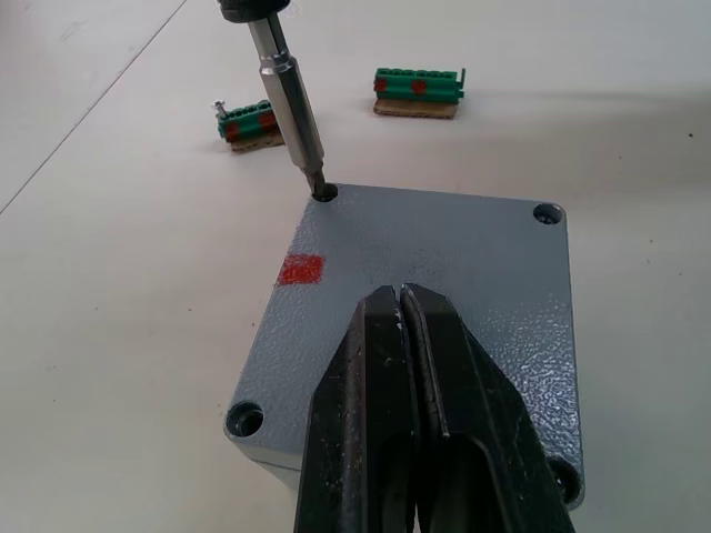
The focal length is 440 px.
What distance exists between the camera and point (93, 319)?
18.3 centimetres

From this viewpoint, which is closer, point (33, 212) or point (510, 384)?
point (510, 384)

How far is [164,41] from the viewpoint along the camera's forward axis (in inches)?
12.73

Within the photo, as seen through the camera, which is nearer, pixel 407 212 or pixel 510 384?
pixel 510 384

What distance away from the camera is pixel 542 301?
0.333ft

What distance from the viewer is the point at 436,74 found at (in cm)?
23.2

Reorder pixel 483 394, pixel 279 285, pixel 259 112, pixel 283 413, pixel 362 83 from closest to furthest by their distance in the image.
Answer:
1. pixel 483 394
2. pixel 283 413
3. pixel 279 285
4. pixel 259 112
5. pixel 362 83

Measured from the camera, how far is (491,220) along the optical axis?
116 millimetres

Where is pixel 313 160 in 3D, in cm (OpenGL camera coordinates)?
(-1.2, 3.0, -12.8)

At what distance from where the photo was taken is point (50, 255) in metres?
0.206

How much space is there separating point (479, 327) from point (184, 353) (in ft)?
0.390

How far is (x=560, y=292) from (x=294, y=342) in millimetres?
63

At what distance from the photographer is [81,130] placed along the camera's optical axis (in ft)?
0.870

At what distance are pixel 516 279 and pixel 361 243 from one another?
0.039 meters

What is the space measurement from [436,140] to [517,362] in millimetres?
159

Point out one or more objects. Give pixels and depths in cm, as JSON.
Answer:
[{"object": "grey lid", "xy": [446, 251], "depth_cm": 11.1}]

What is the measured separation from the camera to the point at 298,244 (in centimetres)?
11.8

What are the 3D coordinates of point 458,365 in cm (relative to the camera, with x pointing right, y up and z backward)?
(1.6, -1.6, -6.8)
